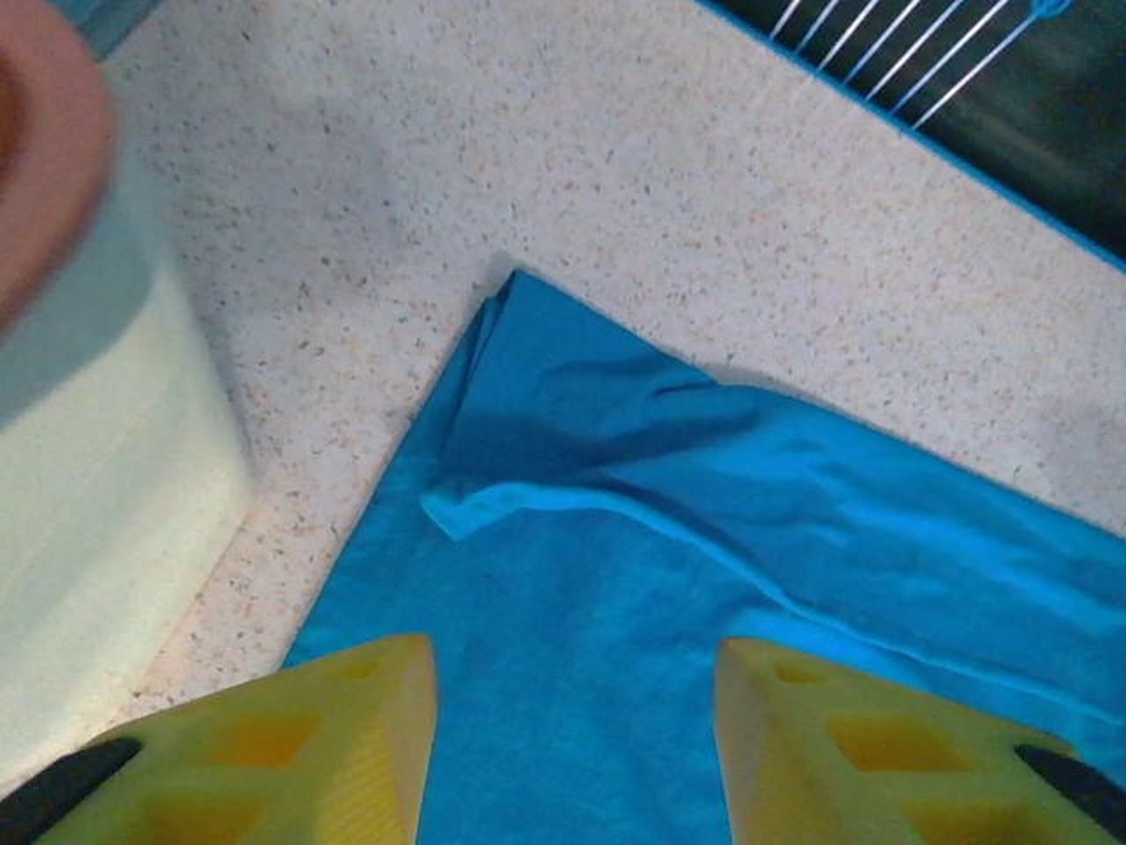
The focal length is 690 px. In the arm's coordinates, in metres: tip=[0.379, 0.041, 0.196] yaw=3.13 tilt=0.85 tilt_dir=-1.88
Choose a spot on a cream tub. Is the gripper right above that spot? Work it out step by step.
Cream tub: at (88, 511)
Going straight down, the gripper lands at: (421, 661)
Gap right in the picture ≈ -0.074 m
Gap up in the picture ≈ 0.025 m
Picture right, in the arm's axes = (cos(yaw), sin(yaw)) = (cos(3.13), sin(3.13)) = (-1.000, 0.012)
Picture up, in the arm's axes = (-sin(yaw), cos(yaw)) = (-0.012, -1.000)
Move = gap right · picture right + gap up · picture up = -0.074 · (-1.000, 0.012) + 0.025 · (-0.012, -1.000) = (0.074, -0.026) m
Goal = tip + move = (0.379, 0.041) + (0.074, -0.026) = (0.453, 0.015) m
Distance to move = √(0.074² + (-0.026)²) = 0.078 m
Lined up (within 0.02 m)? 0.078 ≥ 0.02, so no
